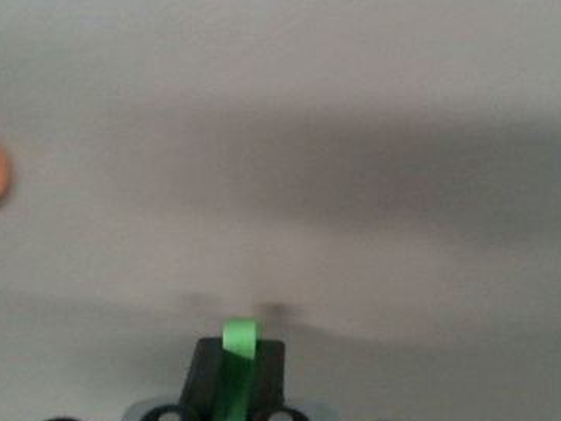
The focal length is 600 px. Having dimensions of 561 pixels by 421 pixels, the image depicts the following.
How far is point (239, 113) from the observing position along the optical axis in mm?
159

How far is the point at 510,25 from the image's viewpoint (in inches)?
5.85

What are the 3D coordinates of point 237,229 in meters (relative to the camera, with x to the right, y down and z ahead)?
(-0.012, 0.005, 0.170)

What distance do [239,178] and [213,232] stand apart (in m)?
0.018

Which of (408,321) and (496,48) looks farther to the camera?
(408,321)

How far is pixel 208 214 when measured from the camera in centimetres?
16.9

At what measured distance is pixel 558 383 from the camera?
0.589 ft

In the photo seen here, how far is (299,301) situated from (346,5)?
0.083 m

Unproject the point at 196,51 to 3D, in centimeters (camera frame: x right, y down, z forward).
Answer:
(-2.2, -4.2, 15.5)

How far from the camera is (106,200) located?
0.555 feet

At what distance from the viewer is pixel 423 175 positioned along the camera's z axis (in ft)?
0.532

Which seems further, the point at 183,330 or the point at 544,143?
the point at 183,330

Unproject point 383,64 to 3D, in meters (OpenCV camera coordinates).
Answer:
(0.027, -0.038, 0.153)

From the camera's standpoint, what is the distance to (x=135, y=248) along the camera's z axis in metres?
0.173

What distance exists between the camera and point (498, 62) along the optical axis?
15.2 centimetres

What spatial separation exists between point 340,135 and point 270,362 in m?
0.061

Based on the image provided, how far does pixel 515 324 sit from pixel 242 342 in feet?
0.259

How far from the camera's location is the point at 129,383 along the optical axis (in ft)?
0.613

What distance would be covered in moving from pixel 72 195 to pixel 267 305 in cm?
6.4

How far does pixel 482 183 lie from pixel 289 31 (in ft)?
0.217

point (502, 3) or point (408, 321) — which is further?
point (408, 321)
